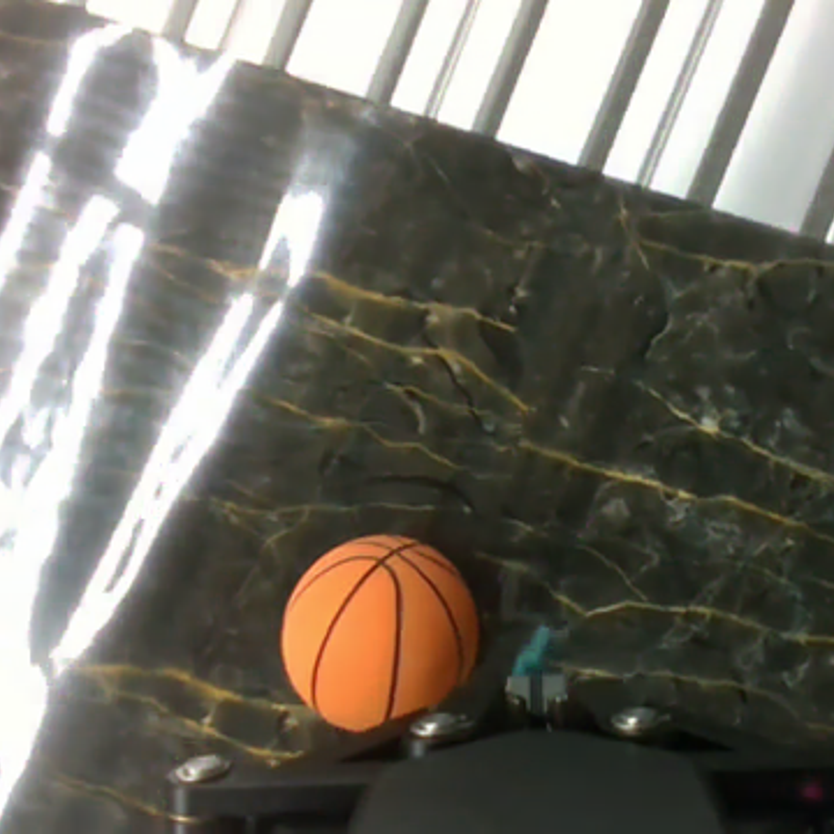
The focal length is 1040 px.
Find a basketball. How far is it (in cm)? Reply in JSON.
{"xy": [381, 612], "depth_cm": 29.9}
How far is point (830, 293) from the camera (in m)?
0.356
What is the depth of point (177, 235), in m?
0.371
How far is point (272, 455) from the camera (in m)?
0.363
